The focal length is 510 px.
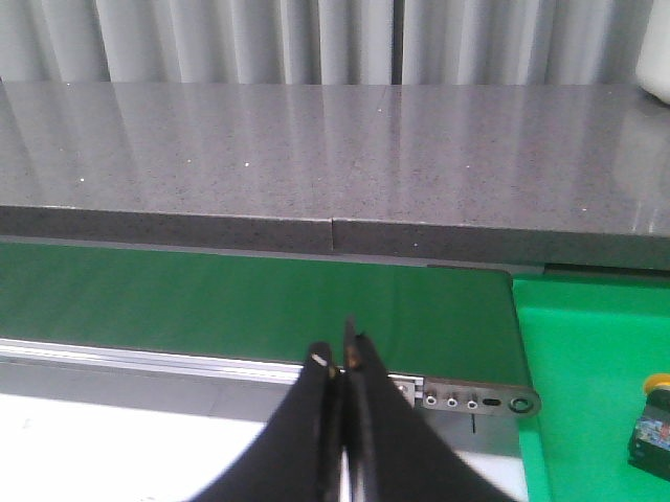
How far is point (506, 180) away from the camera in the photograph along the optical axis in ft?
2.065

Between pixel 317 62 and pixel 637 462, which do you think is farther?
pixel 317 62

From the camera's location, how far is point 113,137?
0.840 meters

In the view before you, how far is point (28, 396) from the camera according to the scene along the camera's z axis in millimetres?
477

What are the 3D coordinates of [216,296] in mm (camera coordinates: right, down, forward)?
(-106, 53, 475)

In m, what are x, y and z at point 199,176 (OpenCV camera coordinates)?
(-0.174, -0.083, 0.681)

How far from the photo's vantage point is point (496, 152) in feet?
2.366

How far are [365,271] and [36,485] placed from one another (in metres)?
0.319

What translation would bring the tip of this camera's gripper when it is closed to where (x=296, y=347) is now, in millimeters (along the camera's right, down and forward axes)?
(-31, 55, 295)

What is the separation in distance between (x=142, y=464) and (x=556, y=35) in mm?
1074

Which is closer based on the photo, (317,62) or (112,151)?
(112,151)

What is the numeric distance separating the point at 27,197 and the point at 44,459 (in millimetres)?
350

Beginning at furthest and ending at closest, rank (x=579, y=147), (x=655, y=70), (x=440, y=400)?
1. (x=655, y=70)
2. (x=579, y=147)
3. (x=440, y=400)

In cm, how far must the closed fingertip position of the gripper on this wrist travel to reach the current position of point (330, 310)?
33.6

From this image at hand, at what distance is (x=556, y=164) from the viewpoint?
66.9 cm

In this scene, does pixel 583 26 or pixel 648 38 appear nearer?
pixel 648 38

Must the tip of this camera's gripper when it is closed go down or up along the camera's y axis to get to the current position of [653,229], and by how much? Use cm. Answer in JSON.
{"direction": "up", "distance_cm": 4.1}

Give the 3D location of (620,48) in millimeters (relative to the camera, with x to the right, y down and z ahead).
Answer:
(583, -384, 1050)

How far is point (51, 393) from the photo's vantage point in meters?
0.479

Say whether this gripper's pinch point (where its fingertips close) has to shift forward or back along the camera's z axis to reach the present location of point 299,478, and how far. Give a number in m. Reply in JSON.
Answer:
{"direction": "back", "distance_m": 0.051}

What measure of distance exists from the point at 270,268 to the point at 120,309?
0.141 metres

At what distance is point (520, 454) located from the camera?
15.75 inches

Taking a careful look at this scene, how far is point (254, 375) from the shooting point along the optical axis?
404 millimetres

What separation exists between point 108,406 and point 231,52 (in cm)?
91.3

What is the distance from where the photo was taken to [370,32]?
108.4cm

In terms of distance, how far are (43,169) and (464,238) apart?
0.576 meters

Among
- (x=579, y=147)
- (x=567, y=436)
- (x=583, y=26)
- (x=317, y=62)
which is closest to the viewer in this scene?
(x=567, y=436)
